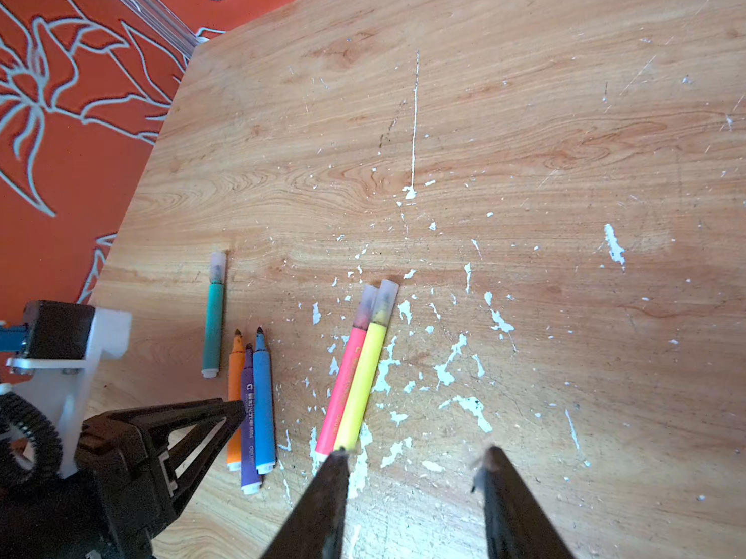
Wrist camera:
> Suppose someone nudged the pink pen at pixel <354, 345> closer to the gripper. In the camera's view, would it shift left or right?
right
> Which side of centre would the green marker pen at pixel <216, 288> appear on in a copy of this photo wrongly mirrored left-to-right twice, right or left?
left
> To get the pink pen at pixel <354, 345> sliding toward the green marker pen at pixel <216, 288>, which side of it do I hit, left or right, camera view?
right
